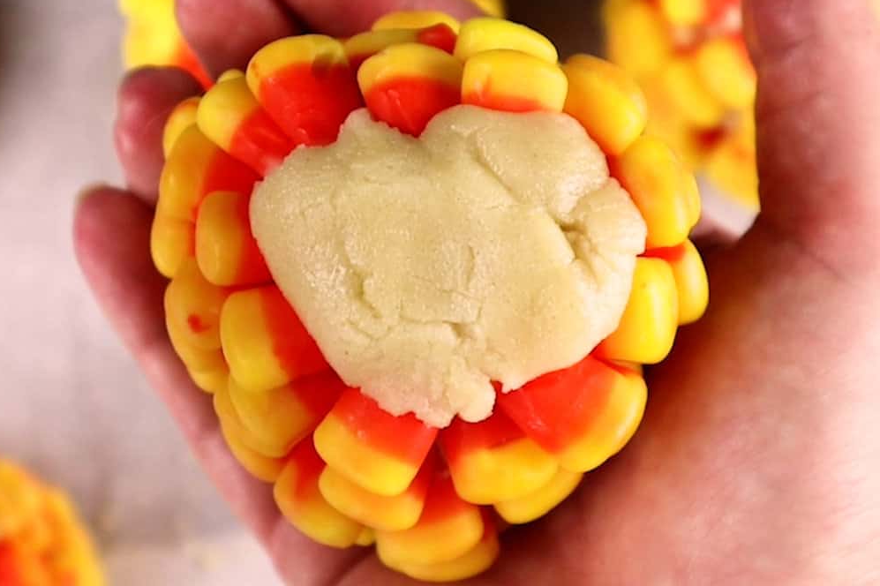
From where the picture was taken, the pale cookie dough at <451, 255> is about 21.9 cm away.
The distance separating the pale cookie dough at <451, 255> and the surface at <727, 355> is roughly 4.7 cm.
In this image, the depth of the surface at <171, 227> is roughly 23.6 cm.
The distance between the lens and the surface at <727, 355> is 24.0 cm.
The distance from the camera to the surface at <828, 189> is 24.0 cm.
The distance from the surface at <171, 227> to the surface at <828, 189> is 9.1 cm.
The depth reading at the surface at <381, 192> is 22.0 cm.
